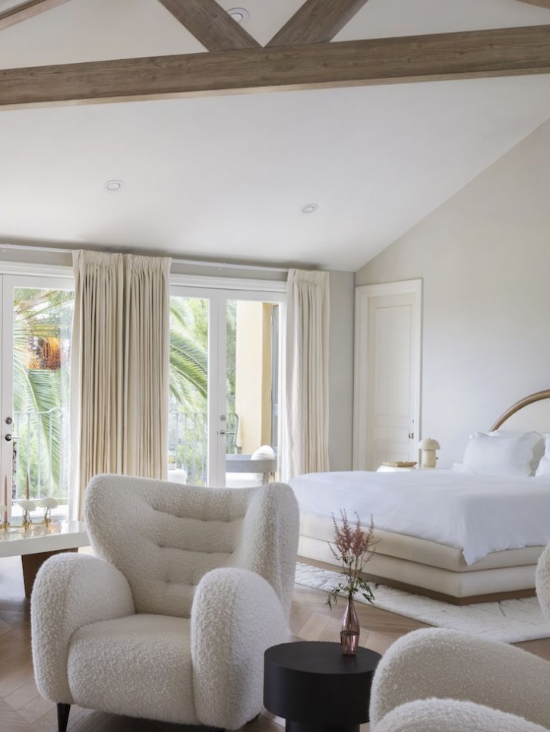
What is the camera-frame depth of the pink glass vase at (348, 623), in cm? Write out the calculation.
Opposite edges: (351, 598), (349, 656)
Actual size across the view ≈ 16.7 cm
Apparent size = sqrt((351 - 349)^2 + (656 - 598)^2) = 58 px
Focal length ≈ 880 px
Depth = focal length * actual size / apparent size = 880 * 16.7 / 58 = 253.4 cm
